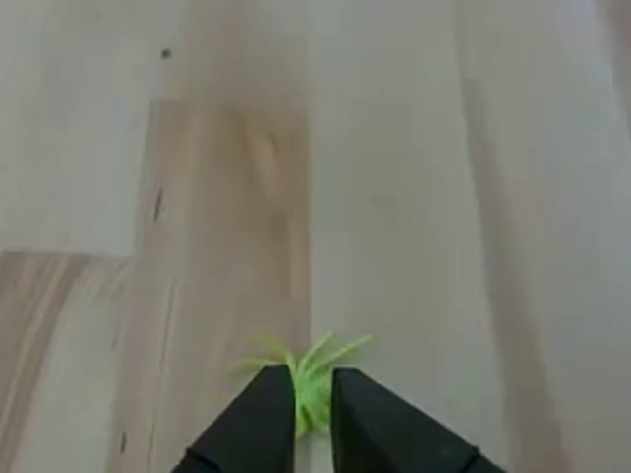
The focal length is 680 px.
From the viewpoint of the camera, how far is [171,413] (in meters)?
0.143

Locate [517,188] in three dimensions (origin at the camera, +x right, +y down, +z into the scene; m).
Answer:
(0.053, -0.012, 0.184)

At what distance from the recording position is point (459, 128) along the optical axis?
19.2 centimetres

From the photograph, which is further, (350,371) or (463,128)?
(463,128)

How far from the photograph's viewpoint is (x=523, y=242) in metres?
0.176

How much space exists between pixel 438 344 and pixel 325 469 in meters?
0.040

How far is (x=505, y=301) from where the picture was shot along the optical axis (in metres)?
0.167

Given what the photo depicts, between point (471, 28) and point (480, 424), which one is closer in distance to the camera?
point (480, 424)

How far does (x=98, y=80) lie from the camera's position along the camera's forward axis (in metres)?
0.184

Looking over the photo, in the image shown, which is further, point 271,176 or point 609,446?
point 271,176

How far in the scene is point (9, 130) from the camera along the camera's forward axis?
172mm

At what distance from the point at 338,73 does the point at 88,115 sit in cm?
7.1

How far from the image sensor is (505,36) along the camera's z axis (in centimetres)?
21.1

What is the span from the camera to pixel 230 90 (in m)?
0.188

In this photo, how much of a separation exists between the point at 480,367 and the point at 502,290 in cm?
2.2

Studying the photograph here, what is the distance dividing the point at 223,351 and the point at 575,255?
0.303 ft

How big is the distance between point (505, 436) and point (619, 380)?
0.032 metres

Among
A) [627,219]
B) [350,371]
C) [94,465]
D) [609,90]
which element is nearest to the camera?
[350,371]

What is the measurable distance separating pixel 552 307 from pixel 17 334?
0.127 metres

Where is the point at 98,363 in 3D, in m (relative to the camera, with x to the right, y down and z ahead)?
(-0.049, 0.028, 0.146)

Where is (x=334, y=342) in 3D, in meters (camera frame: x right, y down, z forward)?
(0.004, 0.025, 0.156)

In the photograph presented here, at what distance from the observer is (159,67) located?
189 millimetres

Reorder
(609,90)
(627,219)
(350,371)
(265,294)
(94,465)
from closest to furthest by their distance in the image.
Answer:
1. (350,371)
2. (94,465)
3. (265,294)
4. (627,219)
5. (609,90)
